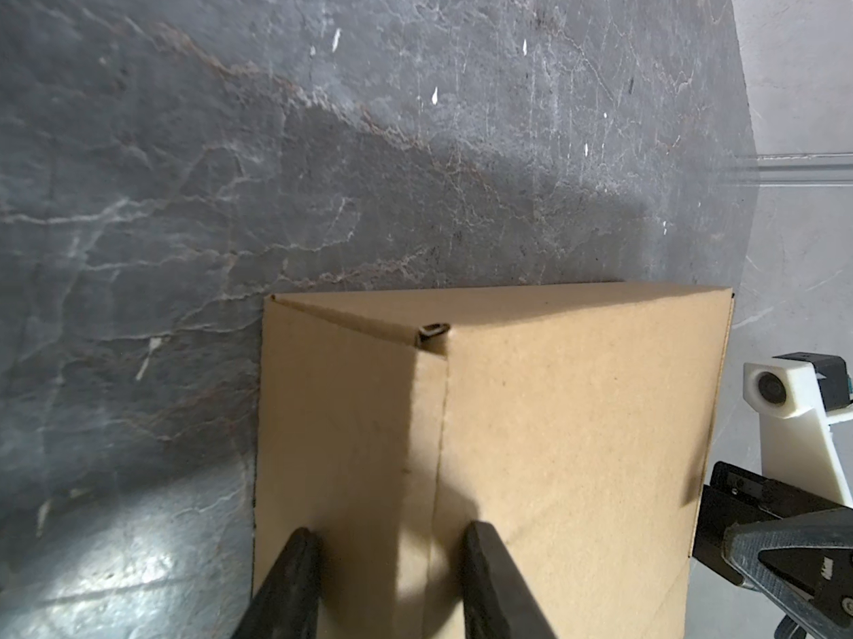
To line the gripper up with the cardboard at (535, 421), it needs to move 32 millimetres to the right.
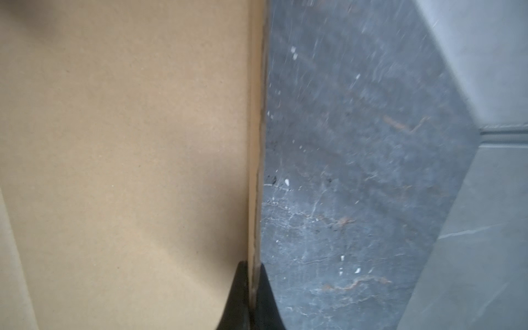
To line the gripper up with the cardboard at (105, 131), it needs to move 91 millimetres to the left.
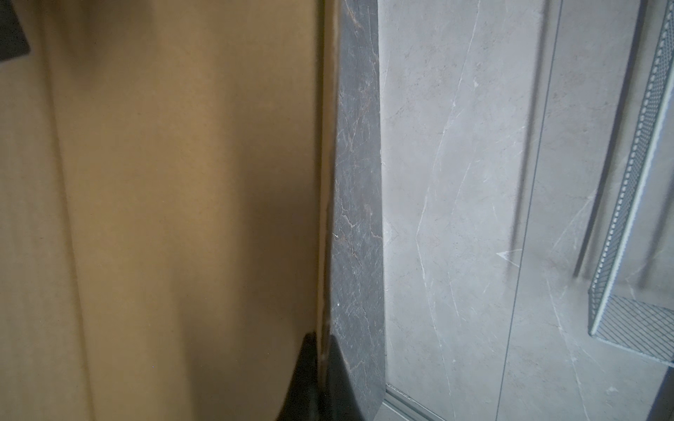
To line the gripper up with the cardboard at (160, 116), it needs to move 68 millimetres to the left.
